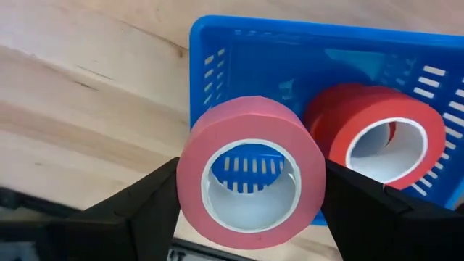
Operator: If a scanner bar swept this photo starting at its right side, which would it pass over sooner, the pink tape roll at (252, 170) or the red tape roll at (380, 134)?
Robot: the red tape roll
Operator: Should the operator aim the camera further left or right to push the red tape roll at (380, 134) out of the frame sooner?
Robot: left
